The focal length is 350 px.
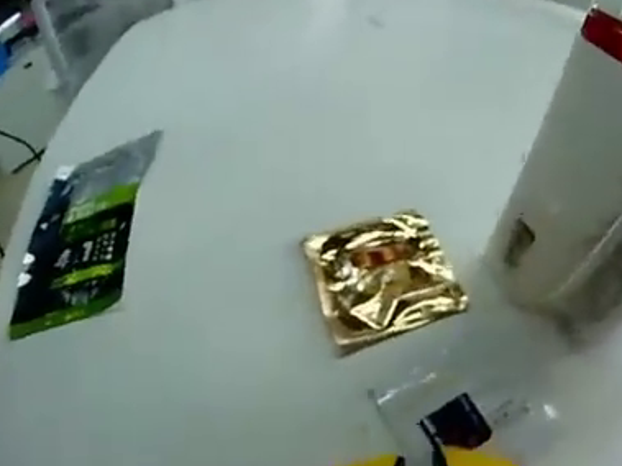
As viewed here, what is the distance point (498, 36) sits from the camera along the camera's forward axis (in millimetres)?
406

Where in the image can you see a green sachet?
(84, 237)

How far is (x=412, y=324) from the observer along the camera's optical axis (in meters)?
0.140

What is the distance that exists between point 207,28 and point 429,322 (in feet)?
1.858

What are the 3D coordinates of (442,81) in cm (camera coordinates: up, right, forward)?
(14.6, 11.1, 28.7)

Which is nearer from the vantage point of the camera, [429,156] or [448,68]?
[429,156]

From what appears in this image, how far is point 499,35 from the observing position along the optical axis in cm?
41.2

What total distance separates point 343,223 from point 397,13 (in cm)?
45.7

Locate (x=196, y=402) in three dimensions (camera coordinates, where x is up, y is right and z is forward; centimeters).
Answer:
(-6.7, -5.2, 13.0)

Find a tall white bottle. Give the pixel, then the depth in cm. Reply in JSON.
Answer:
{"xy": [591, 163], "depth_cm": 8.0}

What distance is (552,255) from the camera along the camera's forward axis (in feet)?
0.357

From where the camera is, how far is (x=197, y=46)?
422 mm

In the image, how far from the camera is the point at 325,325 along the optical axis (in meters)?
0.145

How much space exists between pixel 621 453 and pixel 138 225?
0.286 meters

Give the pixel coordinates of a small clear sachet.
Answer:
(463, 412)

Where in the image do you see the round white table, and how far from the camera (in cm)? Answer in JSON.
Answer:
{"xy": [279, 81], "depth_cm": 30.1}

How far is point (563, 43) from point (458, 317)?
618 mm

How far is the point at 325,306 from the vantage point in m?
0.150

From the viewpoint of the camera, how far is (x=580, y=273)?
0.337 ft

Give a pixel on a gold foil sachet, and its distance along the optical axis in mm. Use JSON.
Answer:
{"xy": [381, 278], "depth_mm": 156}

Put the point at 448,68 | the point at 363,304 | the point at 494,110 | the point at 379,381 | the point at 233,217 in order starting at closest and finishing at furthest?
1. the point at 379,381
2. the point at 363,304
3. the point at 233,217
4. the point at 494,110
5. the point at 448,68
